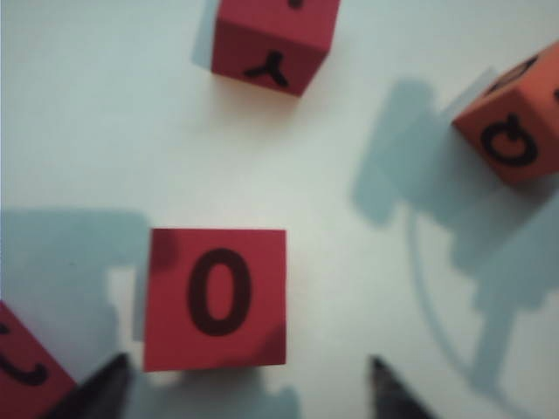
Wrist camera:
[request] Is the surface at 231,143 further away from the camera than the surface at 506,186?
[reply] no
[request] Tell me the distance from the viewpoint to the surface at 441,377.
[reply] 21.1 cm
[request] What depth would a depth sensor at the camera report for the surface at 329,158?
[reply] 21.5 cm
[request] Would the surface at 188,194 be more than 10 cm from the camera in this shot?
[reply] yes
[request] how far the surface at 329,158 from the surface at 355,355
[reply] 10.4 cm
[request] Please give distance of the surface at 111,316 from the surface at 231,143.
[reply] 10.0 cm
